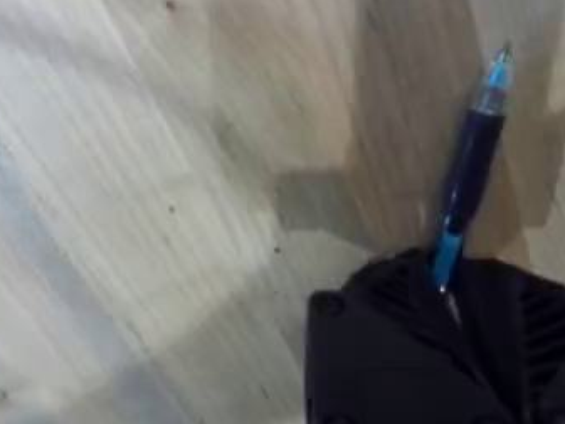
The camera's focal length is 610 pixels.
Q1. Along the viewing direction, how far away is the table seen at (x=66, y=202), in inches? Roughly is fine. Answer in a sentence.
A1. Measured from the camera, the table seen at (x=66, y=202) is 8 in away.

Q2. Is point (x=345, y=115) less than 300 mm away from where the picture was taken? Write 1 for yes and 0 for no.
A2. 1

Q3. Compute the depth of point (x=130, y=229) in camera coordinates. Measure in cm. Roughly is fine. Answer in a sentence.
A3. Point (x=130, y=229) is at a depth of 20 cm.

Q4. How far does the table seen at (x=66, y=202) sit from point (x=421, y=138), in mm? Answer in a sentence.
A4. As the crow flies, point (x=421, y=138) to the table seen at (x=66, y=202) is 112 mm.

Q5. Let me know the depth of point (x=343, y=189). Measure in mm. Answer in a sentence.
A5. From where the picture was taken, point (x=343, y=189) is about 195 mm away.

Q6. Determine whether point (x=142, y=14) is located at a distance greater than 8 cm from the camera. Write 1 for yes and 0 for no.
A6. 1

